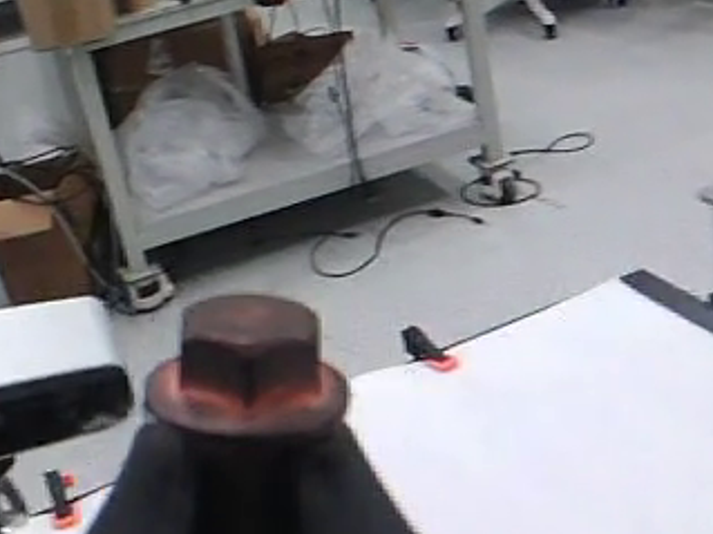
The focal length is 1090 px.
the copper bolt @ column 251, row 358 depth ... 9.5 cm
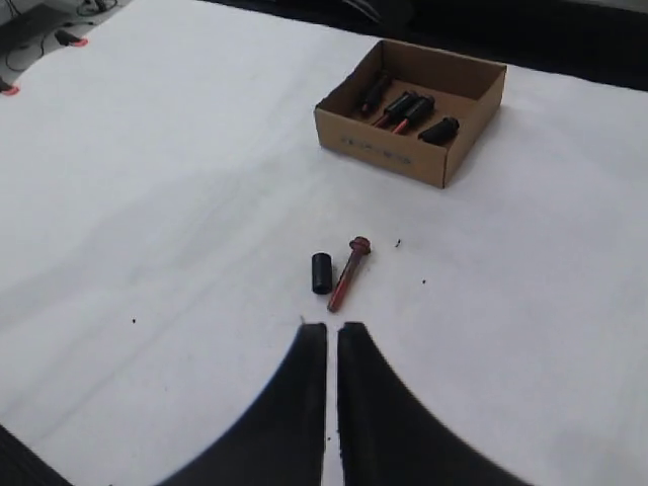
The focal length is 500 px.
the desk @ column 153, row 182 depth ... 53.6 cm
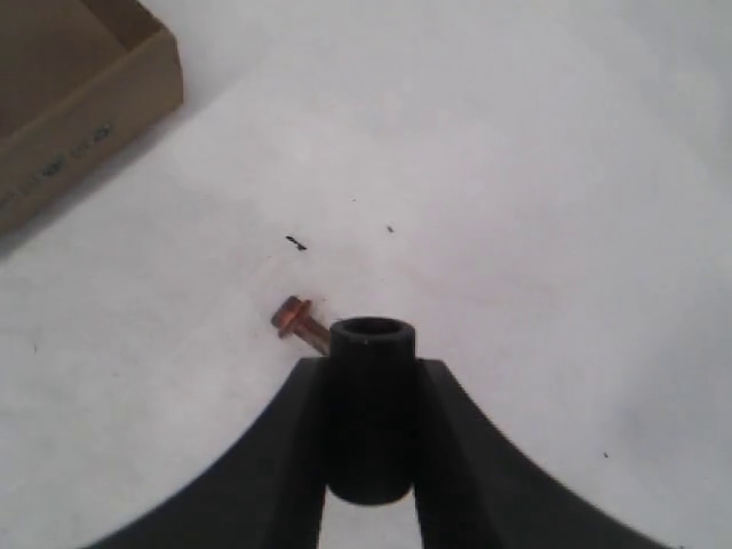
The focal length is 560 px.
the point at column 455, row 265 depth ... 26.8 cm
